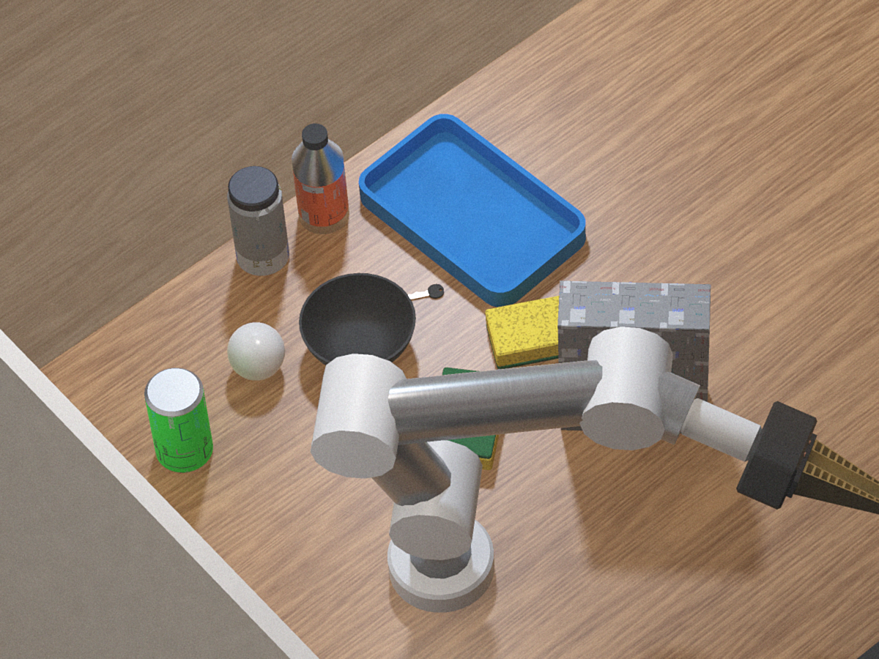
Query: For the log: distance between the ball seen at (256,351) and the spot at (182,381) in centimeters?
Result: 13 cm
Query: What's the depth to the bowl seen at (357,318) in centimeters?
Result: 416 cm
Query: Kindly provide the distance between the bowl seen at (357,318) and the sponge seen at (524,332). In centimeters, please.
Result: 20 cm
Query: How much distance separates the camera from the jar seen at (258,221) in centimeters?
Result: 412 cm
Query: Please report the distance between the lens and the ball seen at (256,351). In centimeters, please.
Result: 408 cm
